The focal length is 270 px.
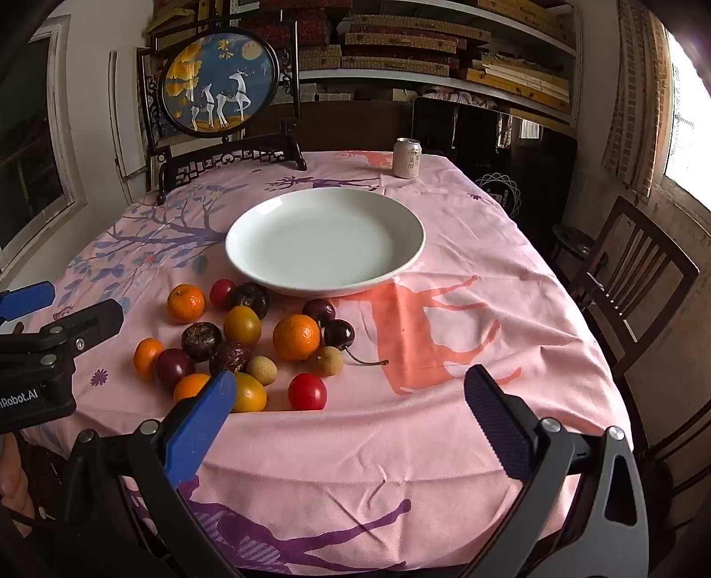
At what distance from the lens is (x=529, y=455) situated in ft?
0.178

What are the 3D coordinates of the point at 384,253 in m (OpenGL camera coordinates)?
(0.042, 0.047, -0.348)

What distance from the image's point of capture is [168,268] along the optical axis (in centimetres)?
32.8

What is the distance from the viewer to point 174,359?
18.9cm

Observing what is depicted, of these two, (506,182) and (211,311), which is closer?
(211,311)

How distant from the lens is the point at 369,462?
0.521 feet

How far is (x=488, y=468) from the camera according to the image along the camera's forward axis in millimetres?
147

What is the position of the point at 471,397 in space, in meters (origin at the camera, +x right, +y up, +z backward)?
(0.050, -0.045, -0.100)

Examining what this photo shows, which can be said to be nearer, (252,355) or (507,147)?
(252,355)

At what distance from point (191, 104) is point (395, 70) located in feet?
3.315

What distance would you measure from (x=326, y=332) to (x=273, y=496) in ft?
0.461

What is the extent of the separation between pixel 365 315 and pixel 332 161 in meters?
0.560

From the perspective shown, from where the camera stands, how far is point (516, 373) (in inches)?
7.99

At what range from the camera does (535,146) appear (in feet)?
3.413

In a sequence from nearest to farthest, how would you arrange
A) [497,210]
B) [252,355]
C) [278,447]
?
[278,447] → [252,355] → [497,210]

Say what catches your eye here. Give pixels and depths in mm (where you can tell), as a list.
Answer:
- wide white ceramic plate [325,271]: 317 mm
- dark wooden chair [636,285]
- pink cloth-covered table [445,423]: 182 mm
- pale drink can [408,158]: 561 mm

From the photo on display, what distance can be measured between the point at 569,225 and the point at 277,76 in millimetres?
1614

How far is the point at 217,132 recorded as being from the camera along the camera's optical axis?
0.546 m
